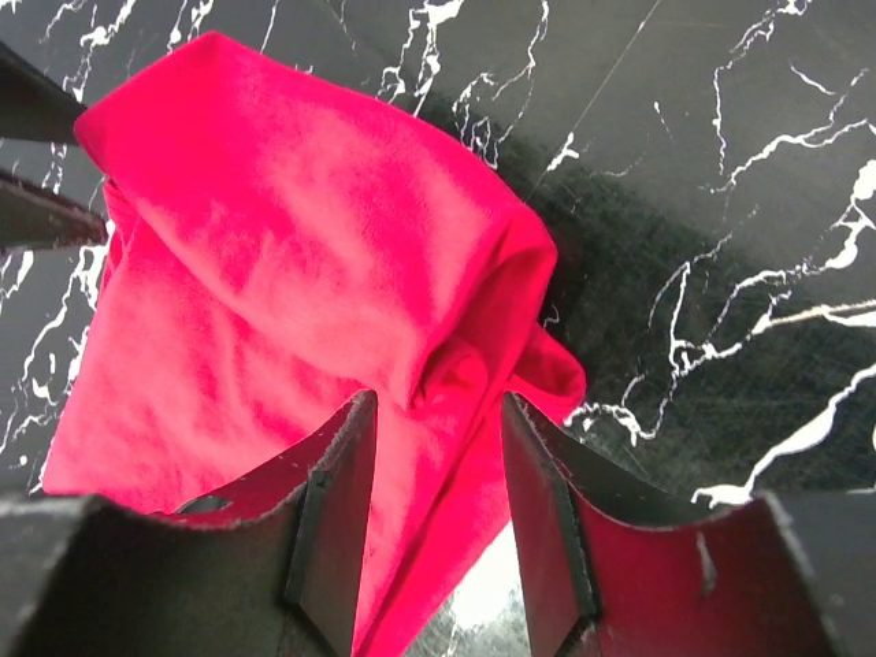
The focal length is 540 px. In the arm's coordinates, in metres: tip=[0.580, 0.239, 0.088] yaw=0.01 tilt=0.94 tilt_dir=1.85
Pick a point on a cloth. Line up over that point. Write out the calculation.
Cloth: at (315, 249)
Going straight down, the gripper lands at: (480, 391)
Gap right in the picture ≈ -0.056 m
Gap up in the picture ≈ 0.052 m
Picture right, in the arm's axes = (cos(yaw), sin(yaw)) = (cos(0.01), sin(0.01)) = (1.000, 0.010)
Picture up, in the arm's axes = (-sin(yaw), cos(yaw)) = (-0.010, 1.000)
Move = gap right × picture right + gap up × picture up = -0.056 × (1.000, 0.010) + 0.052 × (-0.010, 1.000) = (-0.057, 0.051) m
Target = tip + move = (0.580, 0.239) + (-0.057, 0.051) = (0.523, 0.290) m
Distance to move = √((-0.057)² + 0.051²) = 0.076 m
Lined up before moving (within 0.02 m)? 0.076 ≥ 0.02, so no
